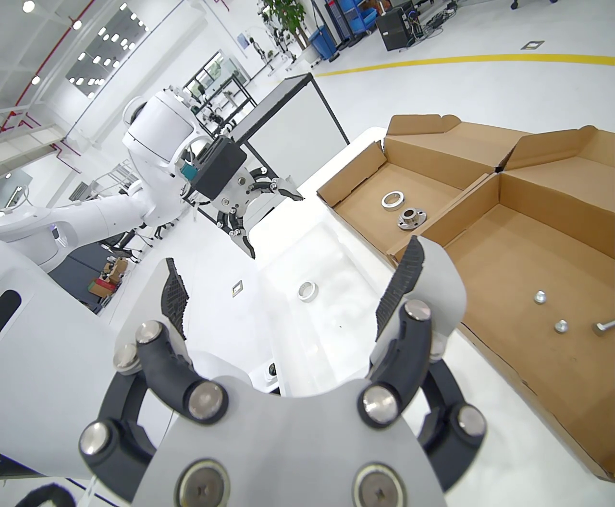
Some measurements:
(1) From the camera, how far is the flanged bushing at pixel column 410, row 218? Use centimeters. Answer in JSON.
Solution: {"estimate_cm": 44.8}
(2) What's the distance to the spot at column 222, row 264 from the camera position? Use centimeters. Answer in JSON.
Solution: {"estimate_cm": 239.4}
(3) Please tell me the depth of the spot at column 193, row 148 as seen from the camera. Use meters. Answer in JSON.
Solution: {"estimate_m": 0.327}
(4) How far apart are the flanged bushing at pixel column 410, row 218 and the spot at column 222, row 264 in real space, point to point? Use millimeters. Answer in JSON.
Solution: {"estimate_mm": 2186}
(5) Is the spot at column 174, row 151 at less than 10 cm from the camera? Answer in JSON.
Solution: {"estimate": false}
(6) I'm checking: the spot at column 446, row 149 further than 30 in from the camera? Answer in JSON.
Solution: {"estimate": false}
